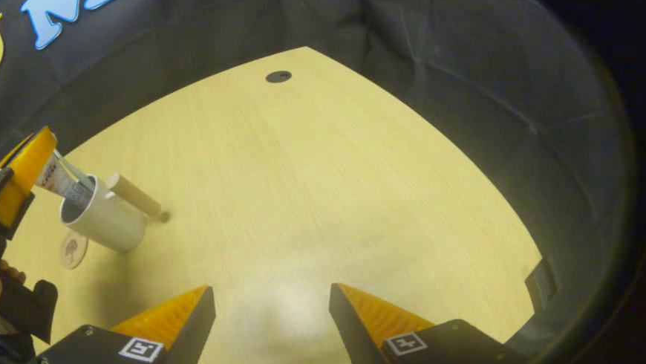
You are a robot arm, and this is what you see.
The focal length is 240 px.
Farther one, the round coaster seen at column 73, row 251 or the white cup seen at column 105, row 218?
the round coaster
The spot at column 226, row 246 or the desk seen at column 298, row 197, farther from camera?
the desk seen at column 298, row 197
Please tell me the depth of the spot at column 141, row 207 as seen from the camera. Round it. Don't use digits.
twenty-one centimetres
Tell me how far into the scene the spot at column 452, row 212 sits, measured from the camera. Round it. Don't use digits.
twenty-five centimetres
How far away from the viewer does the spot at column 153, row 112 sit? Round it. Don't use digits.
forty-three centimetres
